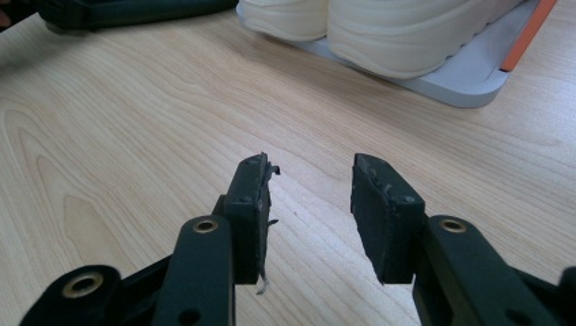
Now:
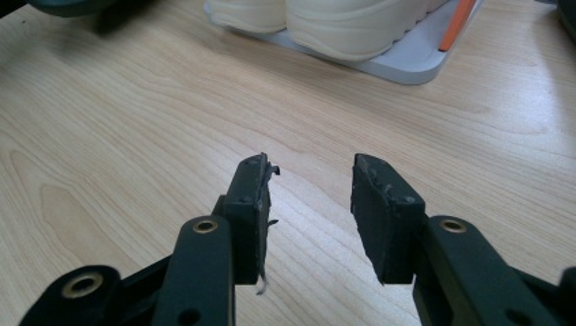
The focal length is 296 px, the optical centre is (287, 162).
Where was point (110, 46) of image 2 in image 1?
[138, 48]
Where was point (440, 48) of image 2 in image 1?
[503, 67]
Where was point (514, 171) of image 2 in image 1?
out of view
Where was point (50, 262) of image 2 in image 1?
hidden
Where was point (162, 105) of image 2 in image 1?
[189, 115]
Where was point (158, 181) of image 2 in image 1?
[183, 201]
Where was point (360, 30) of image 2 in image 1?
[413, 46]
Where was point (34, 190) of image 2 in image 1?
[58, 201]
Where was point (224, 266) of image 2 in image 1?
on the gripper
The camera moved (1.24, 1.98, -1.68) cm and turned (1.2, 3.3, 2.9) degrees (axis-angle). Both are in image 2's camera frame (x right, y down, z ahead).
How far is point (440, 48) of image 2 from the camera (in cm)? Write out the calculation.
Match in image 1: (503, 67)
Lens distortion: small
Without the rotation = (503, 67) rotated by (-1.2, -3.3, -2.9) degrees = (472, 67)
Disparity in x = 472 - 440 = 32 px
Pixels from centre = 472 - 287 = 185 px
Depth = (focal length * move right - pixels from centre * move ahead) / disparity = (296 * 1.24 - 185 * (-1.68)) / 32 = (367.04 - (-310.8)) / 32 = 677.84 / 32 = 21.2 cm
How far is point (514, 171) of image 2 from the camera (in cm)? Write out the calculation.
Match in image 1: out of view, so can't triangulate
Estimated depth: about 17.1 cm
